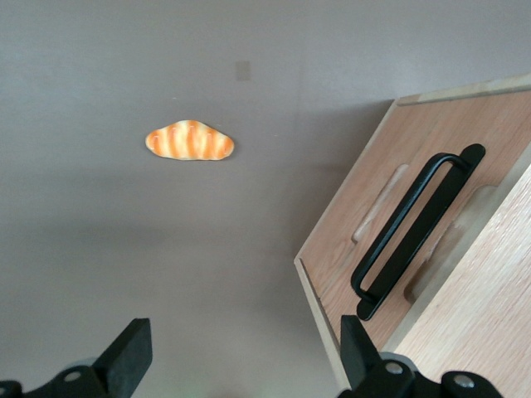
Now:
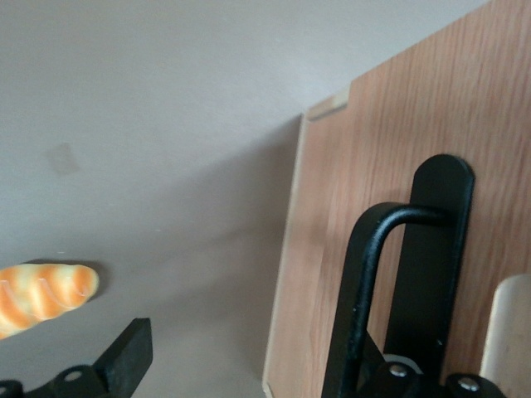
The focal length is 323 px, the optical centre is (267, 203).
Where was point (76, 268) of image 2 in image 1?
[226, 137]
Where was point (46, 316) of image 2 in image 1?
[202, 156]
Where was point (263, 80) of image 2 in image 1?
[379, 68]
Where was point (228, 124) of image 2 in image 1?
[345, 88]
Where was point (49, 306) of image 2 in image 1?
[206, 151]
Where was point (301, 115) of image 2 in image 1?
[393, 100]
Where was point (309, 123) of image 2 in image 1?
[396, 106]
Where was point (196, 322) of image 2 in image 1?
[273, 202]
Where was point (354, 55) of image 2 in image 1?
[446, 74]
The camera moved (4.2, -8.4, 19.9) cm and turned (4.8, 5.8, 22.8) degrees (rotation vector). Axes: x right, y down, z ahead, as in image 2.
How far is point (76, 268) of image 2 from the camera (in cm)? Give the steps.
Match in image 1: (226, 137)
Lens distortion: small
Without the rotation = (226, 137) rotated by (-4.8, -5.8, -22.8) degrees = (176, 191)
Disparity in x = 176 - 76 = 100 px
Pixels from centre = 176 - 267 = -91 px
Depth = (focal length × move right - pixels from centre × move ahead) / disparity = (323 × 4.2 - (-91) × 19.9) / 100 = (1356.6 - (-1810.9)) / 100 = 3167.5 / 100 = 31.7 cm
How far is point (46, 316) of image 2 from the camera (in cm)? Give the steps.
Match in image 1: (202, 156)
Lens distortion: small
Without the rotation = (202, 156) rotated by (-4.8, -5.8, -22.8) degrees = (160, 218)
Disparity in x = 160 - 46 = 114 px
Pixels from centre = 160 - 267 = -107 px
Depth = (focal length × move right - pixels from centre × move ahead) / disparity = (323 × 4.2 - (-107) × 19.9) / 114 = (1356.6 - (-2129.3)) / 114 = 3485.9 / 114 = 30.6 cm
